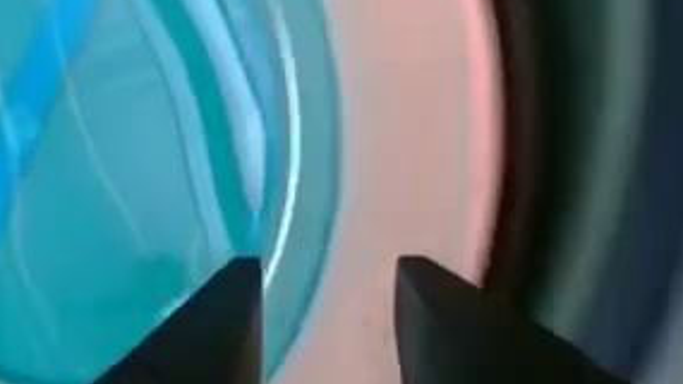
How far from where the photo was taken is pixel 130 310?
0.540 ft

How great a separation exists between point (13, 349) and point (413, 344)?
0.119 meters

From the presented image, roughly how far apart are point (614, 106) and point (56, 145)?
113 mm

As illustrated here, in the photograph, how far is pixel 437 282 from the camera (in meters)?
0.097

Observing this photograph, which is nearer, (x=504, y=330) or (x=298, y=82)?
(x=504, y=330)

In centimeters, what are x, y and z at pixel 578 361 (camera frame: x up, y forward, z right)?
(-1.6, 7.7, 2.2)

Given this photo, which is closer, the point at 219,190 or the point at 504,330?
the point at 504,330

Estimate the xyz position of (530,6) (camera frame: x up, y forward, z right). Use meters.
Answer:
(0.033, 0.138, 0.033)

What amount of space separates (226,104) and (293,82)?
1.5 cm

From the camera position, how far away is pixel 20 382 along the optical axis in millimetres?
177

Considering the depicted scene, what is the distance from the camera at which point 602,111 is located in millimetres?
142

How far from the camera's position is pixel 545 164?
5.54 inches

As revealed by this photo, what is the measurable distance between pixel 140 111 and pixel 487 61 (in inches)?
2.78

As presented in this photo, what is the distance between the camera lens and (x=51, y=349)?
173 mm

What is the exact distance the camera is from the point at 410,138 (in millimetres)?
142

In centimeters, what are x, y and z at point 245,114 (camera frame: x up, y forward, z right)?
(1.5, 15.1, -1.9)

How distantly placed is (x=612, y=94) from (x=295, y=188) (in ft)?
0.194

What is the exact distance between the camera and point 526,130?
14.0 centimetres

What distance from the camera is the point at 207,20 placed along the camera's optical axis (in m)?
0.151

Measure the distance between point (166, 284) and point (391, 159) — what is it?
55mm
